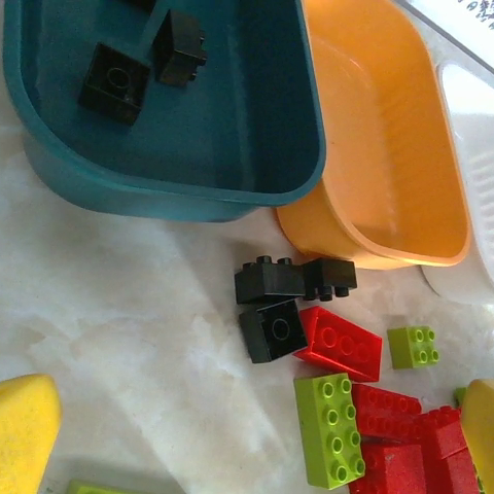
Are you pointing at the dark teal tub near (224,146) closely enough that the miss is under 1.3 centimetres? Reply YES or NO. NO
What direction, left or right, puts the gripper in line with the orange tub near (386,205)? The orange tub near (386,205)? right.
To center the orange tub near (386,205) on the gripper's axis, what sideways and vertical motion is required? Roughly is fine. Go 12 centimetres right and 5 centimetres down.
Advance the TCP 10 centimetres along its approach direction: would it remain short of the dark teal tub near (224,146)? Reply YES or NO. YES
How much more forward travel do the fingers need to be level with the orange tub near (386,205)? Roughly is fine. 29 centimetres along the approach axis.
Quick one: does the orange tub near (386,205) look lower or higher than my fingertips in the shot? In the shot, the orange tub near (386,205) appears higher than the fingertips.
